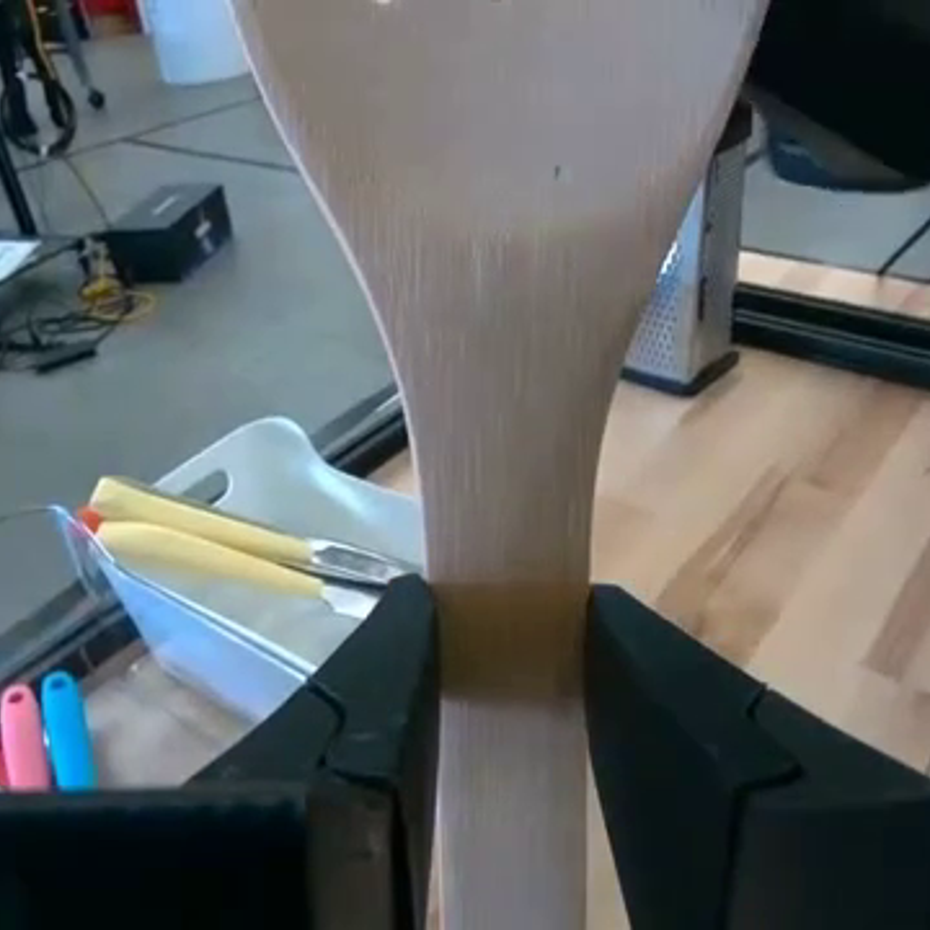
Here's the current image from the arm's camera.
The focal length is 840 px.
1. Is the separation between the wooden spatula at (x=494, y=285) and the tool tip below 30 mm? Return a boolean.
False
